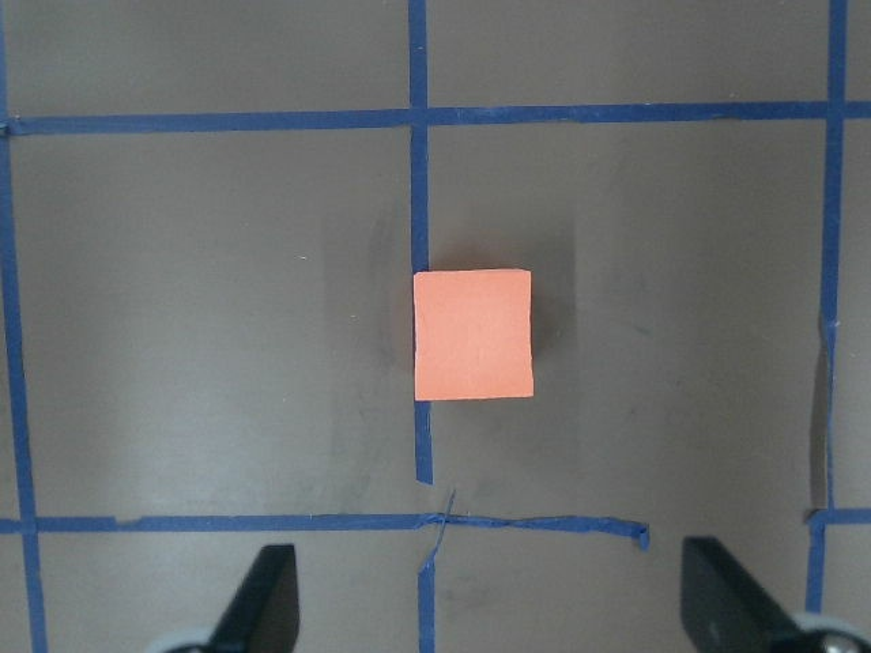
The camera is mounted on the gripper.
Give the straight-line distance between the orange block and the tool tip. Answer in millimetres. 164 mm
